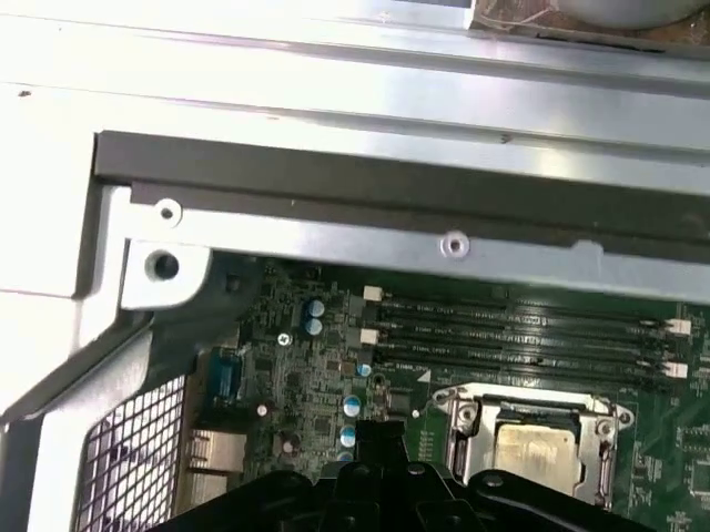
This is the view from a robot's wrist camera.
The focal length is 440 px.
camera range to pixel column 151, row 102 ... 24.9cm
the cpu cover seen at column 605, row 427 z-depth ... 21.5cm
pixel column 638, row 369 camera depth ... 21.9cm
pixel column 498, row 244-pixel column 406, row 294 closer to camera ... pixel column 498, row 244
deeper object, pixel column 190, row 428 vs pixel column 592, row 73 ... pixel column 592, row 73
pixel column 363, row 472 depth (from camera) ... 11.4cm
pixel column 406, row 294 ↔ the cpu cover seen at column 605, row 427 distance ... 11.8cm
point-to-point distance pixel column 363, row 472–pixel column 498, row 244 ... 7.2cm
